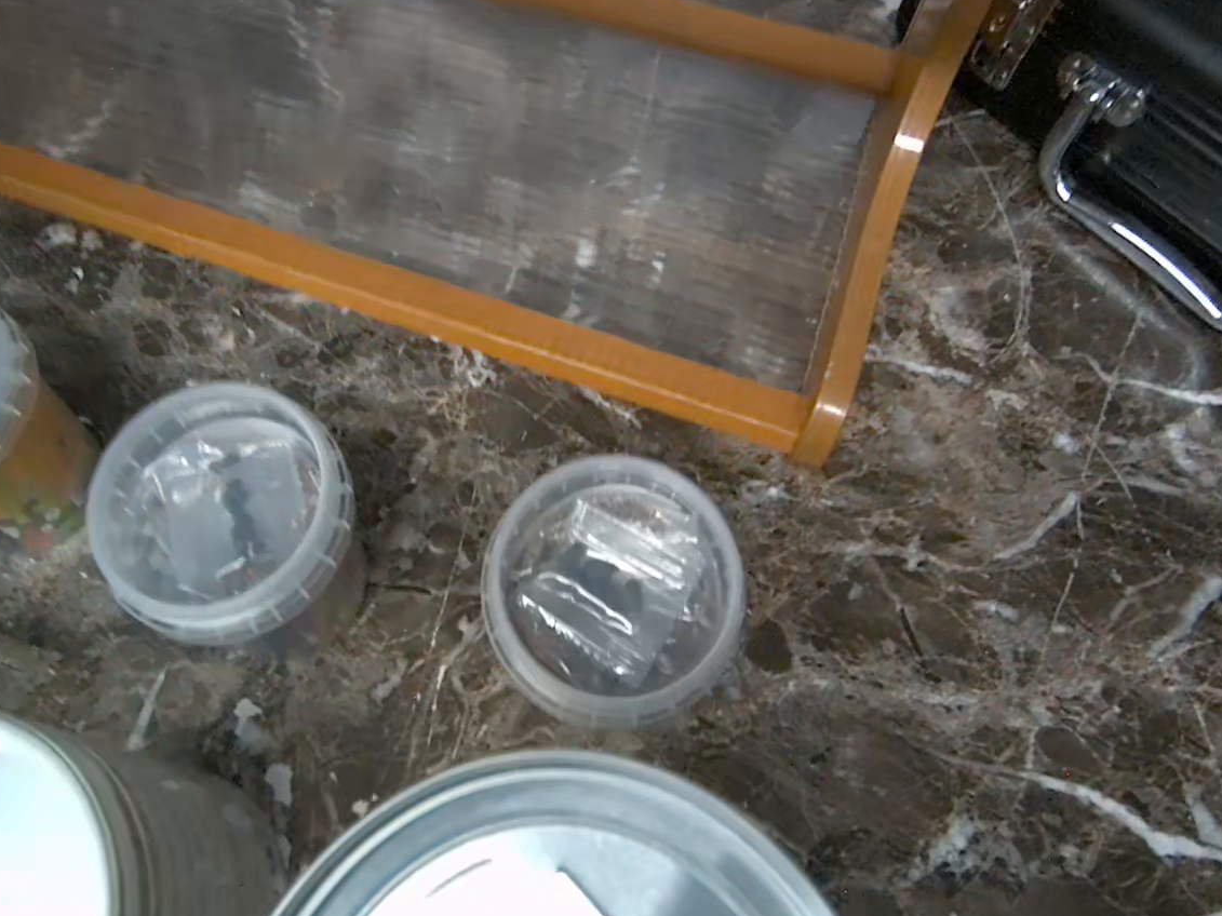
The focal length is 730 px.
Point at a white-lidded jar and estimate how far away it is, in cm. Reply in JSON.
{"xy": [219, 503], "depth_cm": 20.0}
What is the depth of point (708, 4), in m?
0.347
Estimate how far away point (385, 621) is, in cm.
25.1
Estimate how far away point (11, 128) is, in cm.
32.1
